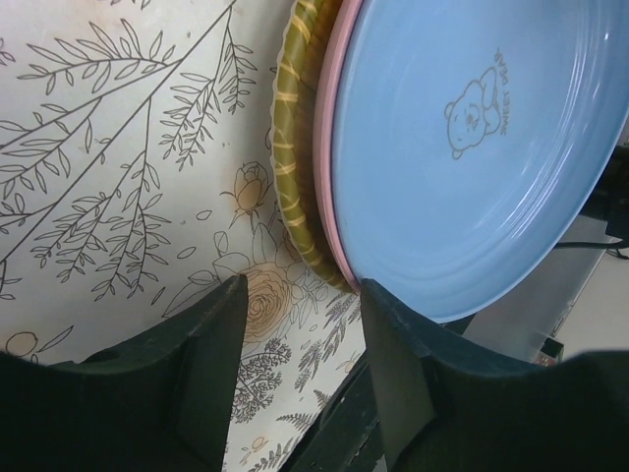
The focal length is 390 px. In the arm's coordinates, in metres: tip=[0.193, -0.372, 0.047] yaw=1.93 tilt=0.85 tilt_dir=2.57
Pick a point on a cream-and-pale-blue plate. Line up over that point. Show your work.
Cream-and-pale-blue plate: pixel (482, 113)
Where the gripper would land: (259, 261)
Gap right in the picture ≈ 0.109 m
Gap up in the picture ≈ 0.058 m
Picture right, in the arm's axes = (cos(yaw), sin(yaw)) = (cos(1.93), sin(1.93)) = (-0.352, 0.936)
Picture up, in the arm's axes = (-sin(yaw), cos(yaw)) = (-0.936, -0.352)
Move = gap right × picture right + gap up × picture up = 0.109 × (-0.352, 0.936) + 0.058 × (-0.936, -0.352) = (-0.093, 0.082) m
Goal = tip + move = (0.193, -0.372) + (-0.093, 0.082) = (0.100, -0.290) m
Distance to move = √((-0.093)² + 0.082²) = 0.124 m
Lined up before the move (within 0.02 m)? 0.124 ≥ 0.02, so no
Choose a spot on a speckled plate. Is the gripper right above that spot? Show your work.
Speckled plate: pixel (309, 29)
Where the gripper would land: (259, 261)
Gap right in the picture ≈ 0.003 m
Gap up in the picture ≈ 0.088 m
Picture right, in the arm's axes = (cos(yaw), sin(yaw)) = (cos(1.93), sin(1.93)) = (-0.352, 0.936)
Picture up, in the arm's axes = (-sin(yaw), cos(yaw)) = (-0.936, -0.352)
Move = gap right × picture right + gap up × picture up = 0.003 × (-0.352, 0.936) + 0.088 × (-0.936, -0.352) = (-0.083, -0.028) m
Goal = tip + move = (0.193, -0.372) + (-0.083, -0.028) = (0.110, -0.400) m
Distance to move = √((-0.083)² + (-0.028)²) = 0.088 m
Lined up (within 0.02 m)? 0.088 ≥ 0.02, so no
